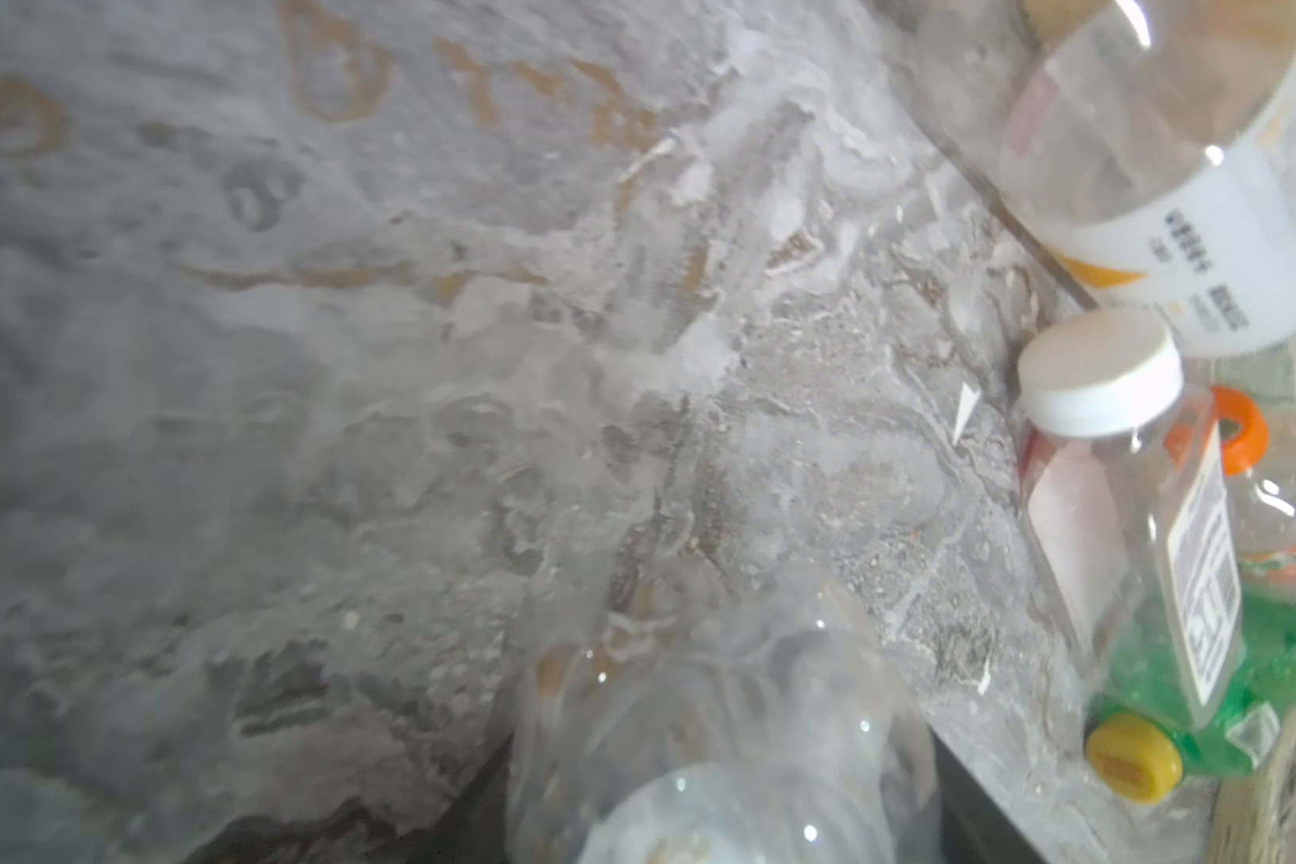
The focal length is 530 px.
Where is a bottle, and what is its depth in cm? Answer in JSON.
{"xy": [1126, 502], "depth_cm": 15.9}
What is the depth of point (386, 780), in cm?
8.5
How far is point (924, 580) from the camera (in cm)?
16.2
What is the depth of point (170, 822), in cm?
7.1
